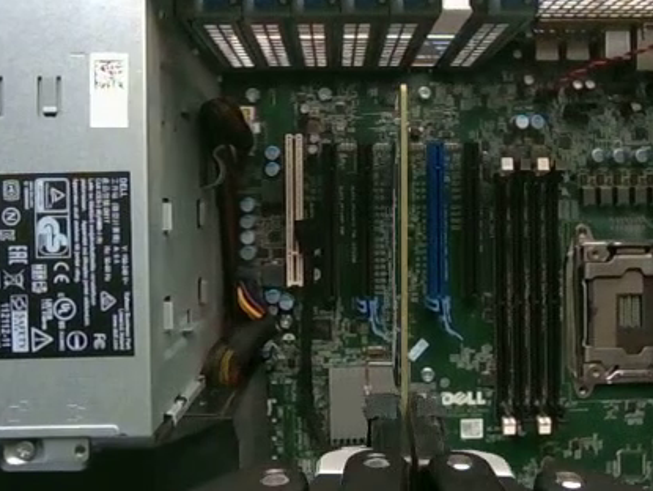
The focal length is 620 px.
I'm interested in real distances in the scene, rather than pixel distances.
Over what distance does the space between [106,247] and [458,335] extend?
0.671 ft

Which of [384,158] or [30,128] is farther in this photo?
[384,158]

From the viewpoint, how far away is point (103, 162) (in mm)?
217

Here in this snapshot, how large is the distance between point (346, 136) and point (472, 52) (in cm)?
8.7

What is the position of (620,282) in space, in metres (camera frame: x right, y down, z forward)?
(0.173, 0.022, 0.357)

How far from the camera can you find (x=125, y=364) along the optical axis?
222mm

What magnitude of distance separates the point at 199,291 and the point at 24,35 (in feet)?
0.459

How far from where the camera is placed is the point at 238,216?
358 mm

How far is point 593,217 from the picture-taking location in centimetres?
35.9

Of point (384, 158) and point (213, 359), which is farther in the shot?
point (384, 158)

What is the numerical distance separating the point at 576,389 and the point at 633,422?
41mm

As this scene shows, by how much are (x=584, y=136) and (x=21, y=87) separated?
0.294 metres

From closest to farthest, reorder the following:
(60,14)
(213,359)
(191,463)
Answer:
(60,14), (191,463), (213,359)

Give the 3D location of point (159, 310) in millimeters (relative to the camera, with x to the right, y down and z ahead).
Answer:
(-62, 24, 235)

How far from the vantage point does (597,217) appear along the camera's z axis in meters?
0.359

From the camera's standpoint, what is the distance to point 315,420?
1.203 ft

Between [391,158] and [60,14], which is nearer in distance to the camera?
[60,14]

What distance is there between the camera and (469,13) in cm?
25.3

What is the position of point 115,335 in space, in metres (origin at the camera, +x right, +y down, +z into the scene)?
(-0.073, 0.031, 0.221)

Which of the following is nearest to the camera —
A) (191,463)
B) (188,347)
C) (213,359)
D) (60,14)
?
(60,14)

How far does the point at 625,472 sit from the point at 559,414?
6.1 centimetres

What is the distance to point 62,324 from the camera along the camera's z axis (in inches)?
8.71

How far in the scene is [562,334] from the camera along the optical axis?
36.3 cm
